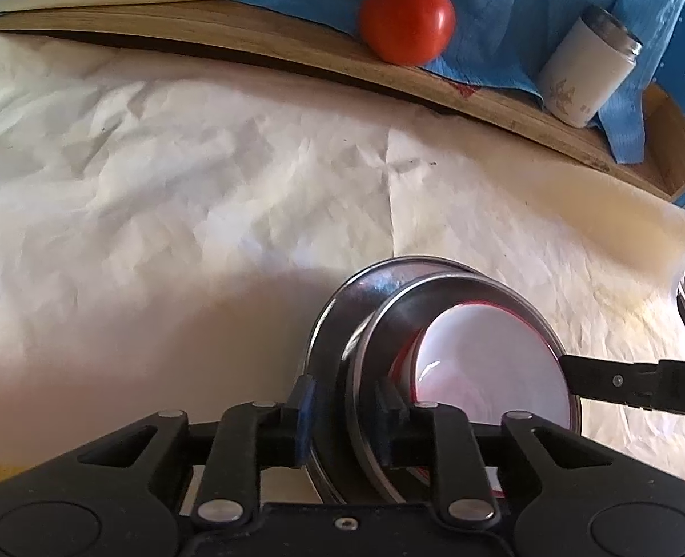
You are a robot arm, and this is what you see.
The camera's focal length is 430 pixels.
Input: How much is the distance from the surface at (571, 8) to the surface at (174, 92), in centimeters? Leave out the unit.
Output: 34.3
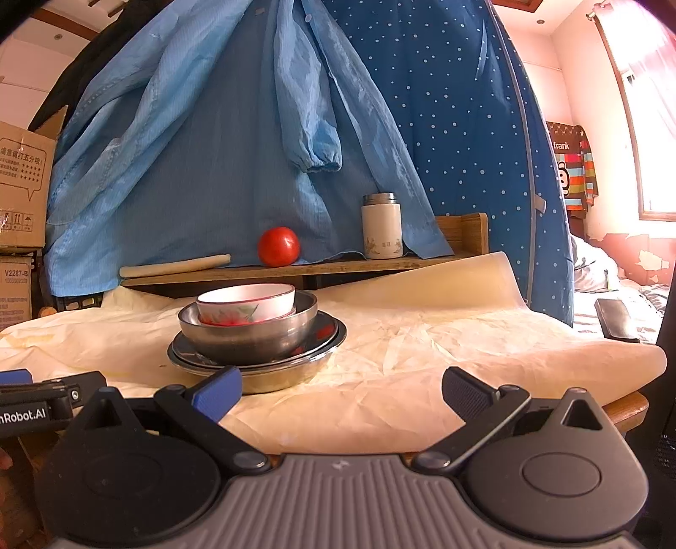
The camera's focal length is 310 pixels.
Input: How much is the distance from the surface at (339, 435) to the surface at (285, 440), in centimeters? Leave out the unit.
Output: 3.1
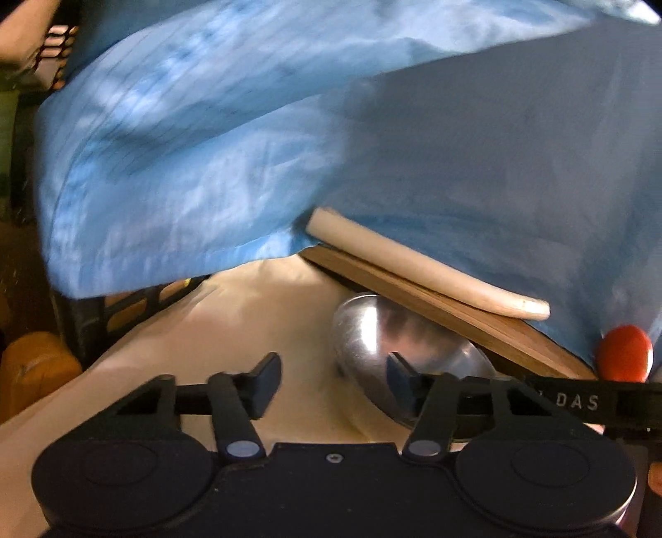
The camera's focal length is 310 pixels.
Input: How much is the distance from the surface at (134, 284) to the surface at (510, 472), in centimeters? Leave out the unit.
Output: 15.0
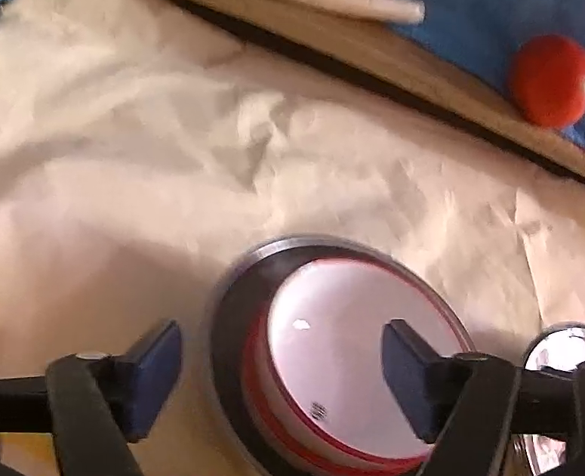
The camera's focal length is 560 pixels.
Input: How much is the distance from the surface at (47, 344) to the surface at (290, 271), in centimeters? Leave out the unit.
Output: 9.8
